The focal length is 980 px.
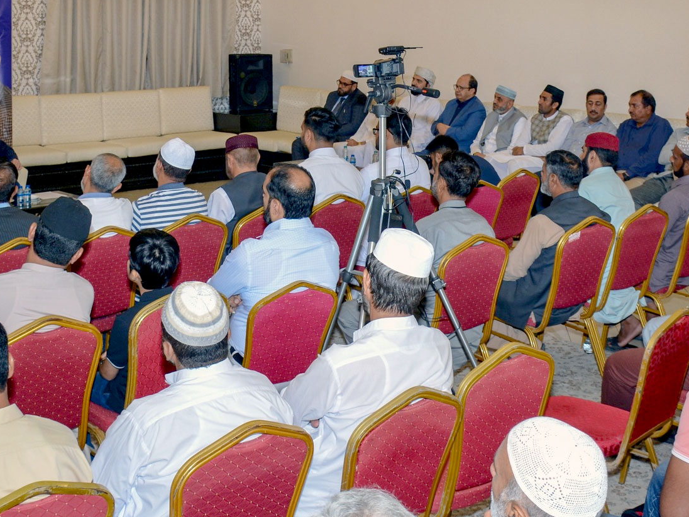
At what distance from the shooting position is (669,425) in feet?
10.7

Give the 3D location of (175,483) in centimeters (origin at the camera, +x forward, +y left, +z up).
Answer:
(199, 34, -46)

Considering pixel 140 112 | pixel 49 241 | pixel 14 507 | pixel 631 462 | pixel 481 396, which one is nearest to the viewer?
pixel 14 507

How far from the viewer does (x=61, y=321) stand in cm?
275

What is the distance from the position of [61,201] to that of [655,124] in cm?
551

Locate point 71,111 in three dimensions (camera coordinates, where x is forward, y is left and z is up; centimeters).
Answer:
(923, 261, 141)

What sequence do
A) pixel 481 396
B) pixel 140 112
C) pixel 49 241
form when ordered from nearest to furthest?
1. pixel 481 396
2. pixel 49 241
3. pixel 140 112

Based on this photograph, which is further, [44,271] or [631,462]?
[631,462]

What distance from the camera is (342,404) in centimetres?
254

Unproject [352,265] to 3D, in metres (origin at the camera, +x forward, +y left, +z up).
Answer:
(4.41, -0.04, -0.03)

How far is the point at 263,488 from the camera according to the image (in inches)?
84.4

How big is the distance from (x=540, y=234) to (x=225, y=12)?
24.6 feet

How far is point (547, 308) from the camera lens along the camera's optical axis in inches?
164

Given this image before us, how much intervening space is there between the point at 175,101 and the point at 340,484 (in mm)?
8008

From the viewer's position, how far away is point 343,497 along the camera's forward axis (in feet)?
4.91

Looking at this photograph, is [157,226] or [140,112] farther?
[140,112]

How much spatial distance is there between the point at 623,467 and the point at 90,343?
1.99 m

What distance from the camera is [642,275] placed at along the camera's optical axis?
4588 mm

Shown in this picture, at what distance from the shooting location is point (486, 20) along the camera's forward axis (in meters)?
9.03

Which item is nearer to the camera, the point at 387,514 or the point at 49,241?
the point at 387,514

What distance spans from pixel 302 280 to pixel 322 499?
99 centimetres

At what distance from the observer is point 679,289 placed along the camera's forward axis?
5.13m

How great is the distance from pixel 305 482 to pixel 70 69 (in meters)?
8.00
